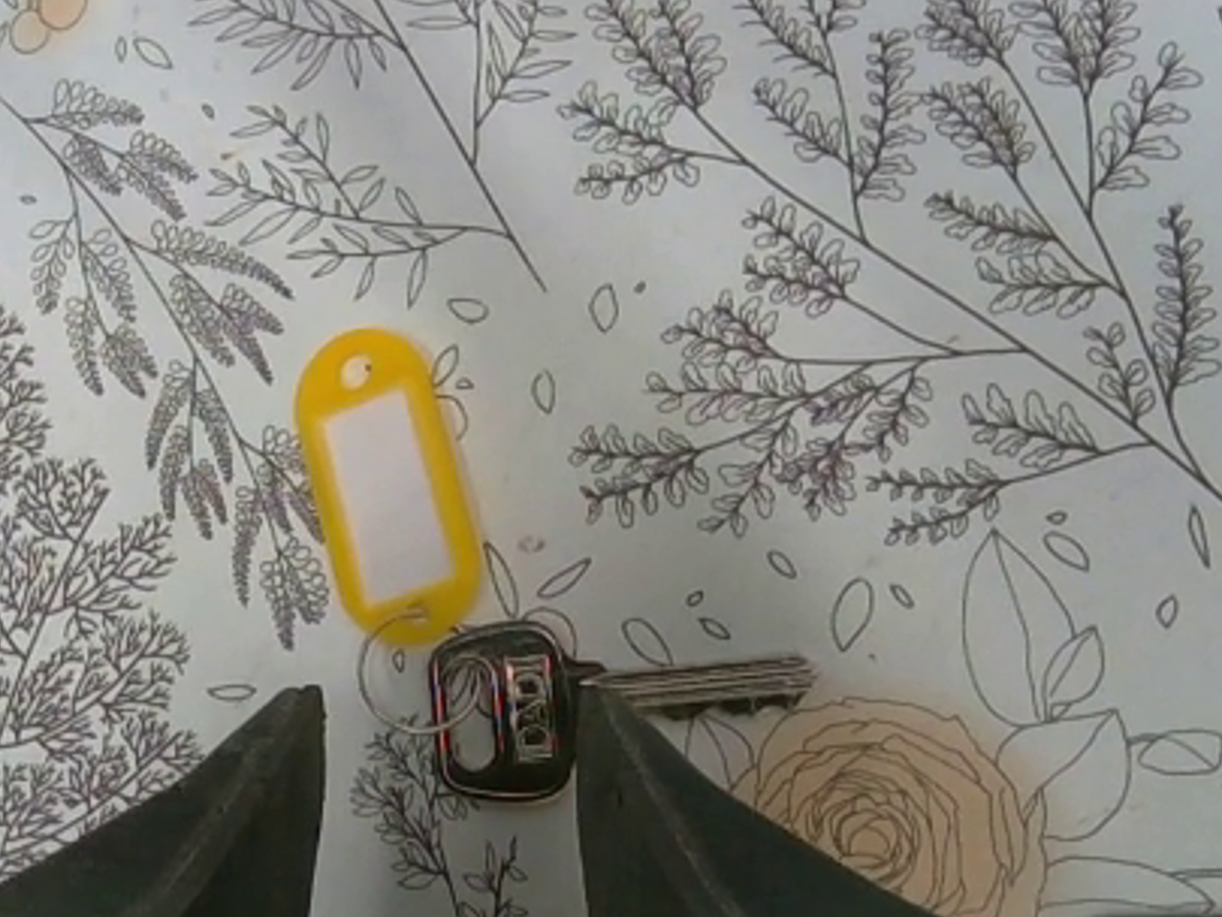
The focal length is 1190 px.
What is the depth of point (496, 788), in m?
0.166
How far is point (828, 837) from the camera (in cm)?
15.6
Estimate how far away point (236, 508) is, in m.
0.183
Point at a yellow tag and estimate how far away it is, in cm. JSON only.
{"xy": [390, 499], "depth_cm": 17.5}
